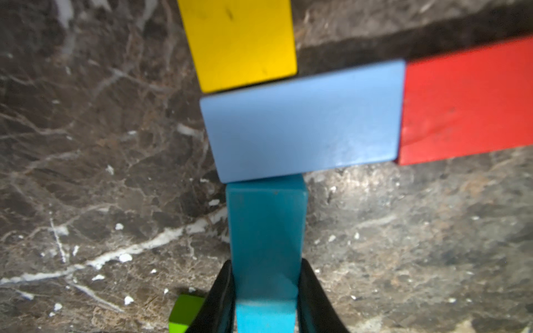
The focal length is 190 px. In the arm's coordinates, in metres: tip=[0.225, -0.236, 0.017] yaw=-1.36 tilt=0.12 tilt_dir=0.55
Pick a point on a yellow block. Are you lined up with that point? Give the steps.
Yellow block: at (226, 42)
Where the gripper would land: (262, 267)
Gap right in the image ≈ -0.008 m
Gap up in the image ≈ 0.091 m
Image right, in the arm's axes = (cos(yaw), sin(yaw)) = (cos(-1.36), sin(-1.36)) = (0.209, -0.978)
Image up, in the arm's axes = (-sin(yaw), cos(yaw)) = (0.978, 0.209)
Move = gap right × image right + gap up × image up = -0.008 × (0.209, -0.978) + 0.091 × (0.978, 0.209) = (0.087, 0.027) m
Goal = tip + move = (0.225, -0.236) + (0.087, 0.027) = (0.312, -0.209) m
Length of the move = √(0.087² + 0.027²) = 0.091 m
Lined up (within 0.02 m)? 0.091 ≥ 0.02, so no
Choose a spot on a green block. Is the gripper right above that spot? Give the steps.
Green block: at (187, 305)
Where the gripper would land: (262, 267)
Gap right in the image ≈ -0.042 m
Gap up in the image ≈ -0.029 m
Image right, in the arm's axes = (cos(yaw), sin(yaw)) = (cos(-1.36), sin(-1.36)) = (0.209, -0.978)
Image up, in the arm's axes = (-sin(yaw), cos(yaw)) = (0.978, 0.209)
Move = gap right × image right + gap up × image up = -0.042 × (0.209, -0.978) + (-0.029) × (0.978, 0.209) = (-0.037, 0.035) m
Goal = tip + move = (0.225, -0.236) + (-0.037, 0.035) = (0.188, -0.201) m
Length of the move = √((-0.037)² + 0.035²) = 0.051 m
Lined up (within 0.02 m)? 0.051 ≥ 0.02, so no
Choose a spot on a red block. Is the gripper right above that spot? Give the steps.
Red block: at (469, 97)
Where the gripper would land: (262, 267)
Gap right in the image ≈ 0.059 m
Gap up in the image ≈ 0.077 m
Image right, in the arm's axes = (cos(yaw), sin(yaw)) = (cos(-1.36), sin(-1.36)) = (0.209, -0.978)
Image up, in the arm's axes = (-sin(yaw), cos(yaw)) = (0.978, 0.209)
Move = gap right × image right + gap up × image up = 0.059 × (0.209, -0.978) + 0.077 × (0.978, 0.209) = (0.088, -0.042) m
Goal = tip + move = (0.225, -0.236) + (0.088, -0.042) = (0.313, -0.278) m
Length of the move = √(0.088² + (-0.042)²) = 0.098 m
Lined up (within 0.02 m)? 0.098 ≥ 0.02, so no
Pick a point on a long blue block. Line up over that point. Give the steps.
Long blue block: at (321, 121)
Where the gripper would land: (262, 267)
Gap right in the image ≈ 0.018 m
Gap up in the image ≈ 0.072 m
Image right, in the arm's axes = (cos(yaw), sin(yaw)) = (cos(-1.36), sin(-1.36)) = (0.209, -0.978)
Image up, in the arm's axes = (-sin(yaw), cos(yaw)) = (0.978, 0.209)
Move = gap right × image right + gap up × image up = 0.018 × (0.209, -0.978) + 0.072 × (0.978, 0.209) = (0.074, -0.003) m
Goal = tip + move = (0.225, -0.236) + (0.074, -0.003) = (0.299, -0.239) m
Length of the move = √(0.074² + (-0.003)²) = 0.074 m
Already lined up (within 0.02 m)? 0.074 ≥ 0.02, so no
